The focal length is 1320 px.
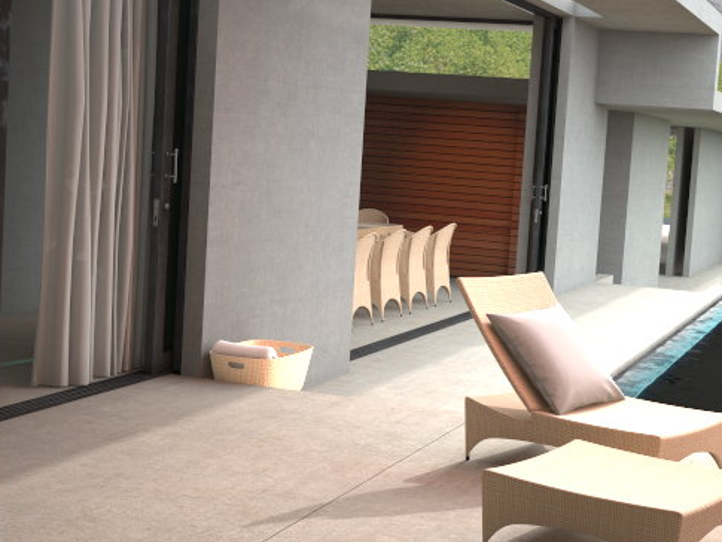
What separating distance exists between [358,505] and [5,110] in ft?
8.00

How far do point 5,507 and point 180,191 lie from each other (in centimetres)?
303

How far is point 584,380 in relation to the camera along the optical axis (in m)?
5.91

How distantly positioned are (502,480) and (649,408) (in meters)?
1.63

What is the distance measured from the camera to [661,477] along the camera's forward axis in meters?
4.75

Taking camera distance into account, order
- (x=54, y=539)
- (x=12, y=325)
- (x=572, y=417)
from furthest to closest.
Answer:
(x=12, y=325), (x=572, y=417), (x=54, y=539)

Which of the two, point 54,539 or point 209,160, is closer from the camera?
point 54,539

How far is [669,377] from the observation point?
10.3m

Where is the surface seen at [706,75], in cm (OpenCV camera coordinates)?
(423, -241, 1580)

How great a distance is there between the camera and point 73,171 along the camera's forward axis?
23.0ft

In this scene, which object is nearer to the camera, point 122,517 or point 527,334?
point 122,517

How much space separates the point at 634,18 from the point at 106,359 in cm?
916

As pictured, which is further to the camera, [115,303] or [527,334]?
[115,303]

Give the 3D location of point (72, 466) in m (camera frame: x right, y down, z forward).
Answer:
(-1.18, 0.81, 5.61)

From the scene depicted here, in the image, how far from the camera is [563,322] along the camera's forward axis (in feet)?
20.1

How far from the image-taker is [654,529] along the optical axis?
4.26 metres

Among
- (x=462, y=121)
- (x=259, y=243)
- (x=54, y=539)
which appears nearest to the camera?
(x=54, y=539)

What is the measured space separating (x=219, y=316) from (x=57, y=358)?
3.49 ft

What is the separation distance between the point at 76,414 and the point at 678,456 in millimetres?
2923

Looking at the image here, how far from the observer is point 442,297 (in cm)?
1448

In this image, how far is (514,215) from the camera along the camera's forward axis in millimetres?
19954

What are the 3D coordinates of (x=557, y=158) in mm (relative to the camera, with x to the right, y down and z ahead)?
(2283, -1309, 15148)

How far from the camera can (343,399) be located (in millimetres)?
7242
